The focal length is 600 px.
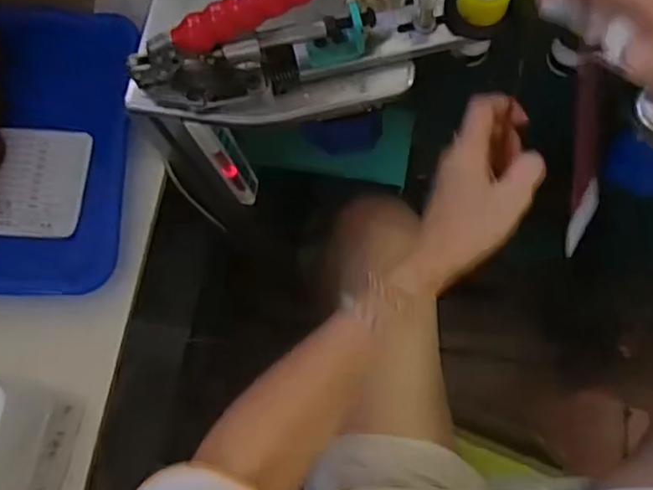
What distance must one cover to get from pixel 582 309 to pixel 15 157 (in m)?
0.906

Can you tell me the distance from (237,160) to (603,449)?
2.922ft

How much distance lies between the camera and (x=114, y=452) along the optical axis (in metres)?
0.982

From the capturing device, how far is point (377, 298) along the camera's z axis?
1.306ft

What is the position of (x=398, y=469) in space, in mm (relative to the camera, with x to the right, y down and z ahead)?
(65, 200, 531)

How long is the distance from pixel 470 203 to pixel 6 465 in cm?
34.6

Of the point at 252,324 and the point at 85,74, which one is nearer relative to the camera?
the point at 85,74

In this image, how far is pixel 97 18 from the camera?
569 millimetres

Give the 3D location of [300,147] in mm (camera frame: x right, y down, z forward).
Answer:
(-23, -92, 570)

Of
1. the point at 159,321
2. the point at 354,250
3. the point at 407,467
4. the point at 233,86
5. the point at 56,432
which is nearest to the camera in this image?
the point at 233,86

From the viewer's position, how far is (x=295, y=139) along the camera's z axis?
561 millimetres

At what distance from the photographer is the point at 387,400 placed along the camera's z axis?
52.5 centimetres

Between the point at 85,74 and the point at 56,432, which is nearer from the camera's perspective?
the point at 56,432

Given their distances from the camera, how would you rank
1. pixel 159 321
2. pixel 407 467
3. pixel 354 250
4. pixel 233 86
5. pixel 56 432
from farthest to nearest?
pixel 159 321 > pixel 354 250 > pixel 407 467 > pixel 56 432 > pixel 233 86

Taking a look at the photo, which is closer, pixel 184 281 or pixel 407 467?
pixel 407 467

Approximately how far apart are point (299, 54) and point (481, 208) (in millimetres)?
164

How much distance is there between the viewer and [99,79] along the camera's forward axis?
0.570m

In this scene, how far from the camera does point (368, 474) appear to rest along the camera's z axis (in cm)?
52.3

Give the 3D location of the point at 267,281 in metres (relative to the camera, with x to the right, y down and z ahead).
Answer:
(-0.103, 0.066, 1.088)

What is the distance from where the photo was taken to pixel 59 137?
0.562m

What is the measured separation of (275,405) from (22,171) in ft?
1.067

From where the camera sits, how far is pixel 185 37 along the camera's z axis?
36.9cm

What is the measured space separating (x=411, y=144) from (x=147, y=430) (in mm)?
692
